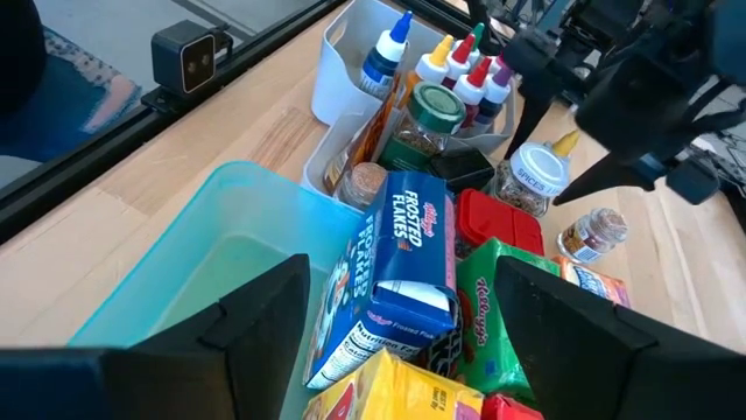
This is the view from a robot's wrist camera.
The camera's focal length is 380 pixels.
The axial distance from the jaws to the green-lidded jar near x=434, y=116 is 7.0 in.
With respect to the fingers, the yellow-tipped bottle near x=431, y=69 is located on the right.
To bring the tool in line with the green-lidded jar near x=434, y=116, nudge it right.
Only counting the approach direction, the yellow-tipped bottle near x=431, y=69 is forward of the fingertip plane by 10.1 in.
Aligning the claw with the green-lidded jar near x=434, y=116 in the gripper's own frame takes 1.3 in to the right and 0.9 in up.
